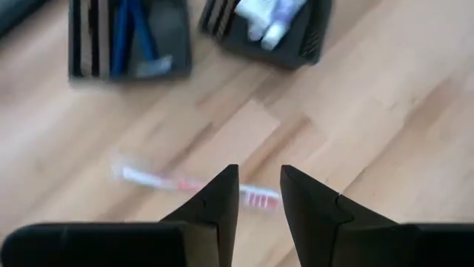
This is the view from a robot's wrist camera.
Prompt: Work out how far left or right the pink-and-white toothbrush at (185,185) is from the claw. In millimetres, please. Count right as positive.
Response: -65

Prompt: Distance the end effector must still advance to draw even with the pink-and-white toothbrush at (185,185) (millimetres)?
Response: 118

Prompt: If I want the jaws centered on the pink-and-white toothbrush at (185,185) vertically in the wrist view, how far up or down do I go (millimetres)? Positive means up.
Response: -76

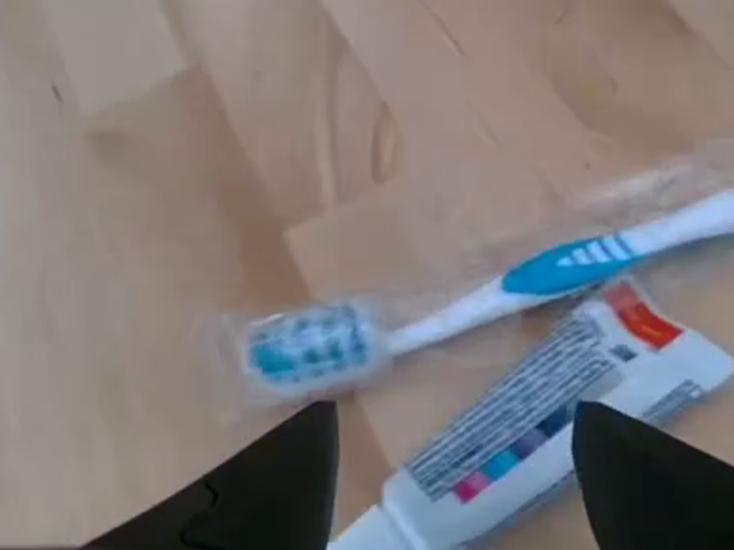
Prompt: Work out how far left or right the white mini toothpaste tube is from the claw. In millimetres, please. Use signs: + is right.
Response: +19

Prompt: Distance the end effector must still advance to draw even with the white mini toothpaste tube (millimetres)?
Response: 21

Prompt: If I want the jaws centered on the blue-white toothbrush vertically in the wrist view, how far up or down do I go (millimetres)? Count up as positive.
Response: +15

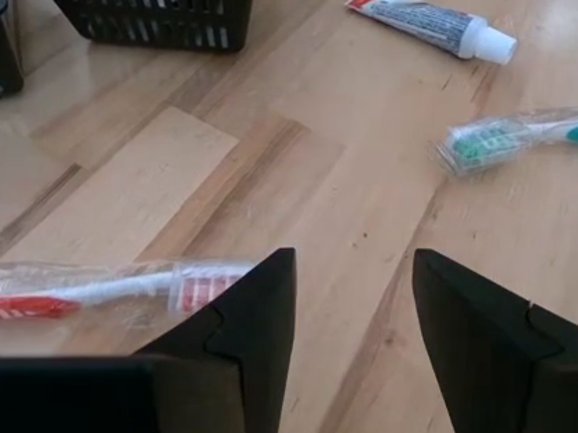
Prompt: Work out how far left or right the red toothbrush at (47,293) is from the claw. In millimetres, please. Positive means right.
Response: -104

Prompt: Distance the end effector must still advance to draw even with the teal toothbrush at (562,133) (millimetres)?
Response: 130

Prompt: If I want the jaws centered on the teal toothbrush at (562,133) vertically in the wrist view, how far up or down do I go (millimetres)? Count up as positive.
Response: +6

